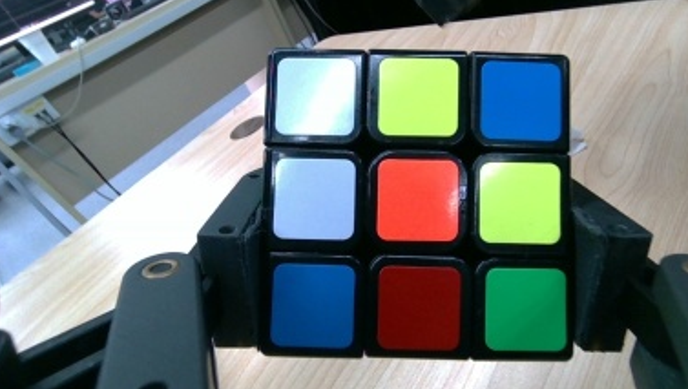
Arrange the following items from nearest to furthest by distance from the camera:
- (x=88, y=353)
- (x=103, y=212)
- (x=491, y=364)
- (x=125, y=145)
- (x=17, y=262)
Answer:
(x=88, y=353) → (x=491, y=364) → (x=103, y=212) → (x=125, y=145) → (x=17, y=262)

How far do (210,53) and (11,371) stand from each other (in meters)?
1.764

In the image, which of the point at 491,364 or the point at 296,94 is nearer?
the point at 296,94

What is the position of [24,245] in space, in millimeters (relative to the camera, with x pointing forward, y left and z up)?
(2079, 1623, -260)

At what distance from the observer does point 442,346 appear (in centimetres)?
7.8

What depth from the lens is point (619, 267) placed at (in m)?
0.069

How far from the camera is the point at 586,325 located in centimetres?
7.4

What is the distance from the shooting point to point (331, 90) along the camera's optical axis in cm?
8.3

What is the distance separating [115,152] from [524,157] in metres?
1.634

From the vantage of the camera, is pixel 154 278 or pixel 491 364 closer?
pixel 154 278

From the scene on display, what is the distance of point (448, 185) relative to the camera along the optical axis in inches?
3.15

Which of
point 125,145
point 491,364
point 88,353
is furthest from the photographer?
point 125,145

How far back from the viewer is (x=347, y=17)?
1.386 meters

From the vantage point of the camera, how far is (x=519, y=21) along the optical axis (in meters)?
0.426

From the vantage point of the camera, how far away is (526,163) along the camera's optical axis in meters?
0.079

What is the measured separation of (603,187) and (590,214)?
7.03 inches

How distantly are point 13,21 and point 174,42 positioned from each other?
0.593 metres

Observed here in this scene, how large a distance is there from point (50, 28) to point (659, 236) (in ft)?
6.566

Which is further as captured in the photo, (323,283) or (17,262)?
(17,262)

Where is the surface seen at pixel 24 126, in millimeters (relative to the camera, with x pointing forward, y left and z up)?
(1268, 996, 212)

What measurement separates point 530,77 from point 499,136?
14mm

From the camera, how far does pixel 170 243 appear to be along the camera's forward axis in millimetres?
357

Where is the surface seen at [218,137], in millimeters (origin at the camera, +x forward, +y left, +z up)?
(501, 157, 71)
